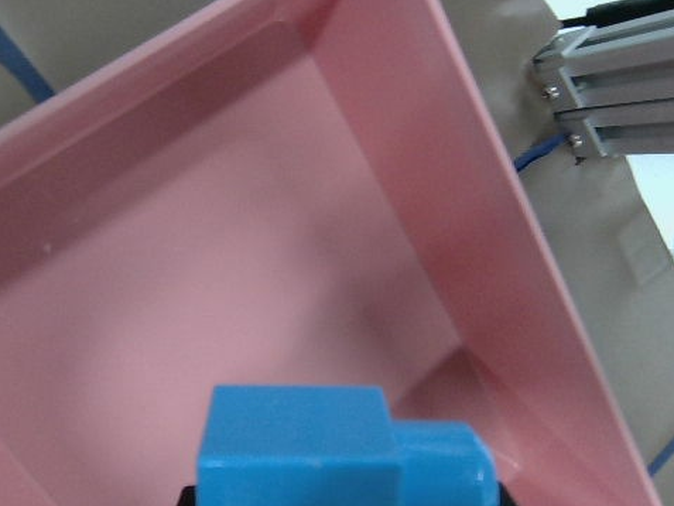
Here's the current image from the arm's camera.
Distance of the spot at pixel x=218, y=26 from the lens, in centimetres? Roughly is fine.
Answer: 24 cm
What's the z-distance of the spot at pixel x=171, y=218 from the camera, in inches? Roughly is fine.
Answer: 12 in
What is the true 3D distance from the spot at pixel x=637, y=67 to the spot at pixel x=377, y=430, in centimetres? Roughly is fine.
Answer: 28 cm
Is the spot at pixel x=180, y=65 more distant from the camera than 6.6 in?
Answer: yes
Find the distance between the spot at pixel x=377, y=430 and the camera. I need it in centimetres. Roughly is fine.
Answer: 13 cm
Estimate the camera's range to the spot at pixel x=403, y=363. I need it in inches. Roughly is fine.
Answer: 14 in
